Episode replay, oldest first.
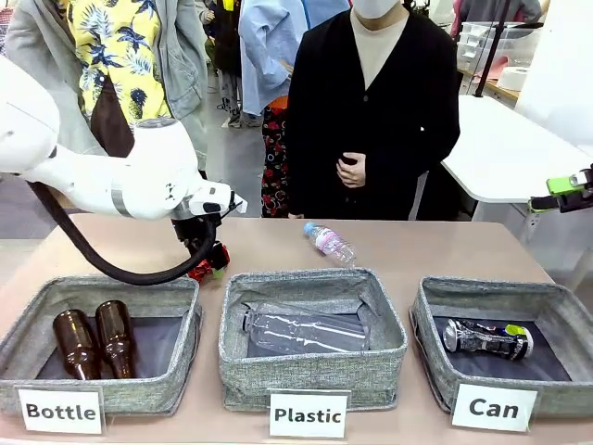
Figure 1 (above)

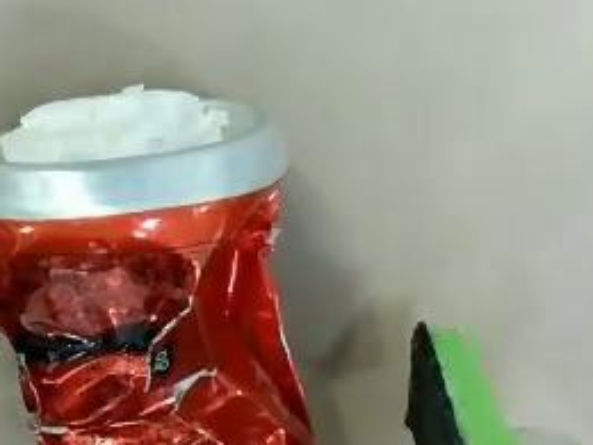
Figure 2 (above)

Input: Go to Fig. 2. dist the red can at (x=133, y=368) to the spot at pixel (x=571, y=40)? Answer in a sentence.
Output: The red can at (x=133, y=368) and the spot at pixel (x=571, y=40) are 4 inches apart.
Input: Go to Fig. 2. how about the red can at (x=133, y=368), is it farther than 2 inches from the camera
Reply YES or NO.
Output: YES.
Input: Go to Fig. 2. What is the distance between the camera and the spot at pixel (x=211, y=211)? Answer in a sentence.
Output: In camera coordinates, the spot at pixel (x=211, y=211) has a depth of 4 inches.
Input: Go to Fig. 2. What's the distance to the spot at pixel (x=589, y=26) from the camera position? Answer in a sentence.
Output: The spot at pixel (x=589, y=26) has a depth from the camera of 6 inches.
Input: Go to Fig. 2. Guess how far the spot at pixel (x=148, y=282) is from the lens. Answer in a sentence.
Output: The spot at pixel (x=148, y=282) lies at roughly 4 inches from the camera.
